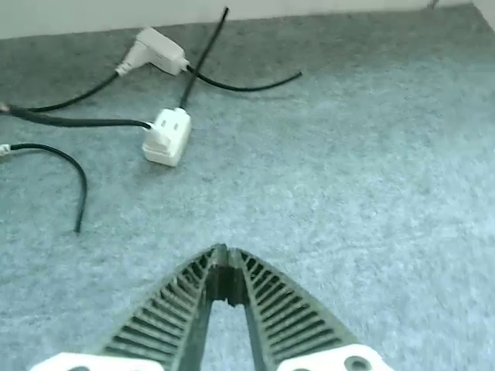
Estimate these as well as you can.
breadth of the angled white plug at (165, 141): 38 millimeters
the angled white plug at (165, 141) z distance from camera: 303 millimeters
